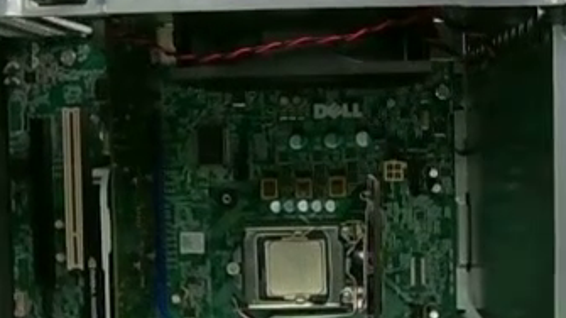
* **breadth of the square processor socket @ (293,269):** 2.1 inches
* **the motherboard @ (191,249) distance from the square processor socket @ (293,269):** 2.2 inches
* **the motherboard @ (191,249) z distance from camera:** 14.4 inches
